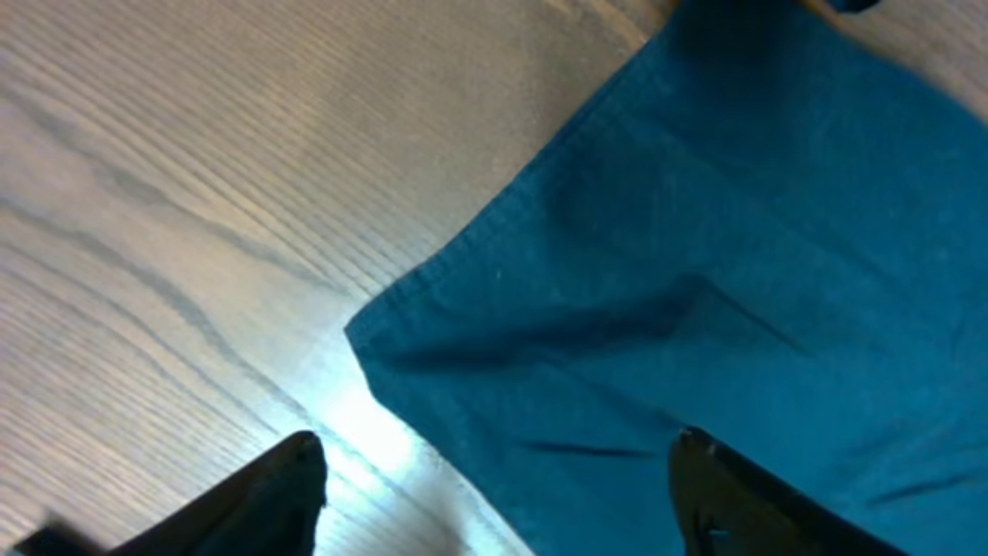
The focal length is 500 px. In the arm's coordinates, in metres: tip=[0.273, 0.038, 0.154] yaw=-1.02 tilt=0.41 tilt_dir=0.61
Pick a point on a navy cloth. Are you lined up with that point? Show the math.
Navy cloth: pixel (715, 275)
Where the gripper would land: (504, 328)
Gap right in the image ≈ 0.107 m
Gap up in the image ≈ 0.028 m
Image right, in the arm's axes = (cos(yaw), sin(yaw)) = (cos(-1.02), sin(-1.02)) = (0.523, -0.852)
Image up, in the arm's axes = (-sin(yaw), cos(yaw)) = (0.852, 0.523)
Move = gap right · image right + gap up · image up = 0.107 · (0.523, -0.852) + 0.028 · (0.852, 0.523) = (0.080, -0.077) m
New position = tip + move = (0.273, 0.038) + (0.080, -0.077) = (0.353, -0.039) m
Length of the move = √(0.080² + (-0.077)²) = 0.111 m
Lined up (within 0.02 m)? 0.111 ≥ 0.02, so no
